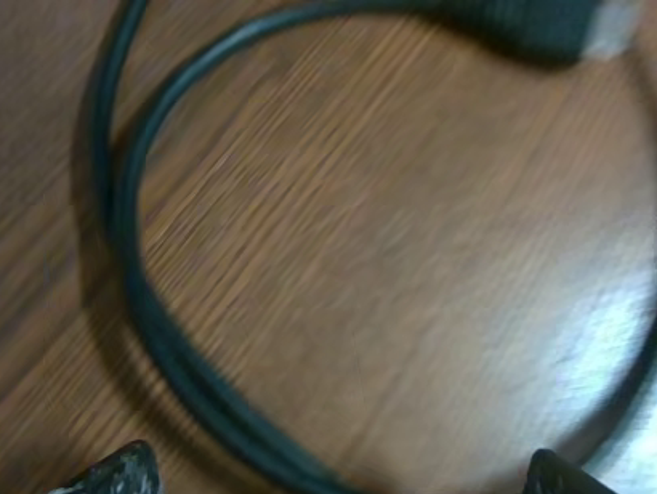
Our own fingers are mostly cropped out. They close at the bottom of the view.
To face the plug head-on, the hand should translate 61 mm to the right and 73 mm up.
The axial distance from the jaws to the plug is 104 mm.
